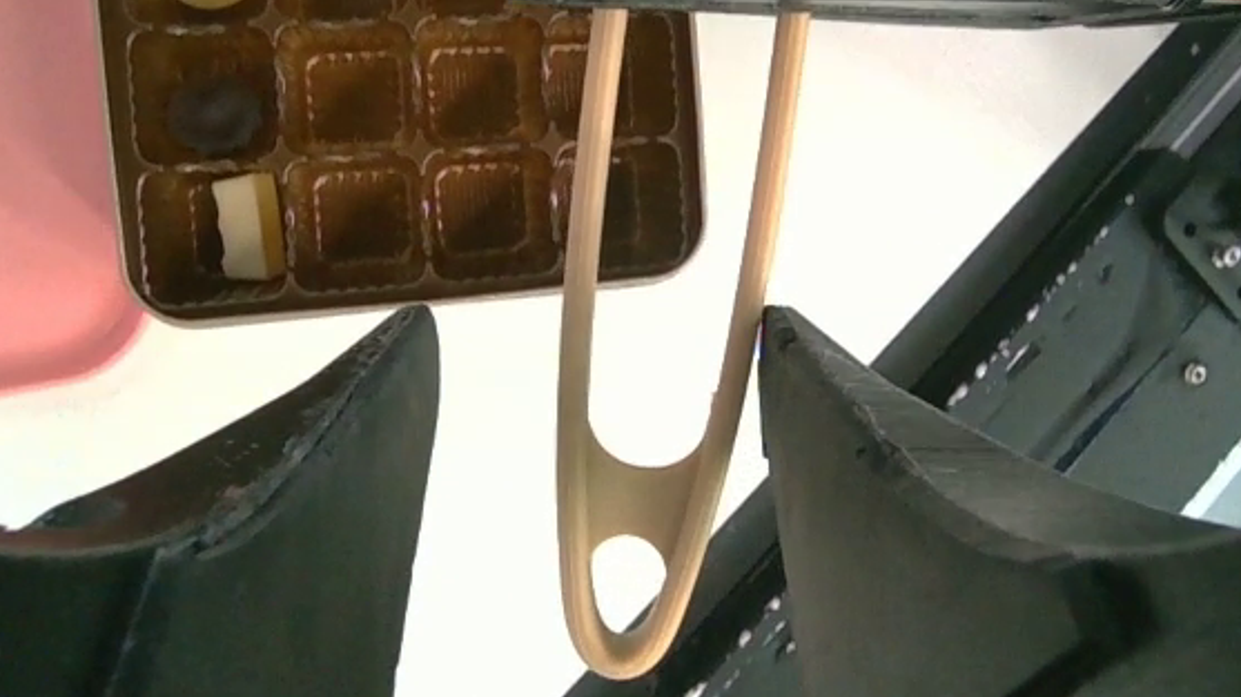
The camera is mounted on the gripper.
* **depth reading for the dark round chocolate @ (217, 114):** 0.312 m
* **the dark round chocolate @ (217, 114) breadth:** 0.030 m
